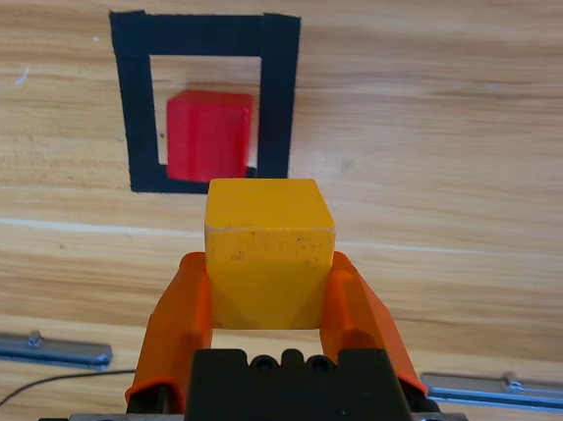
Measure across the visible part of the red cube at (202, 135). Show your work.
Actual span: about 4.1 cm
Endpoints: (167, 133), (248, 139)
Span in pixels = sqrt((248 - 167)^2 + (139 - 133)^2) = 81 px
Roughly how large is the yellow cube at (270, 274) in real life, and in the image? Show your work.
Actual span: about 5.5 cm
Endpoints: (270, 179), (270, 328)
Span in pixels = 328 - 179 = 149 px
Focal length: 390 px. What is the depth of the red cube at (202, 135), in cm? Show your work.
Distance = focal length * actual span / span in pixels = 390 * 4.1 / 81 = 19.7 cm
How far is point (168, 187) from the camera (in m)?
0.25
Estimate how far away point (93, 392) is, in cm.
35.9
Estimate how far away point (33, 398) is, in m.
0.37
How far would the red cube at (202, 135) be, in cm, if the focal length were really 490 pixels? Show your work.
Distance = focal length * actual span / span in pixels = 490 * 4.1 / 81 = 24.8 cm
